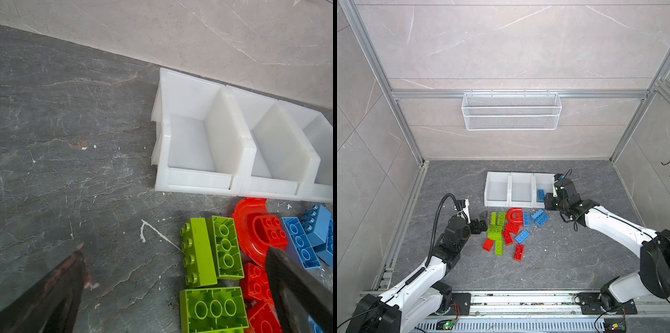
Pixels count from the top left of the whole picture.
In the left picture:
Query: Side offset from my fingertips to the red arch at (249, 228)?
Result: Right: 101 millimeters.
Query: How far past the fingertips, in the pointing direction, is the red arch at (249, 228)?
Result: 126 millimeters.
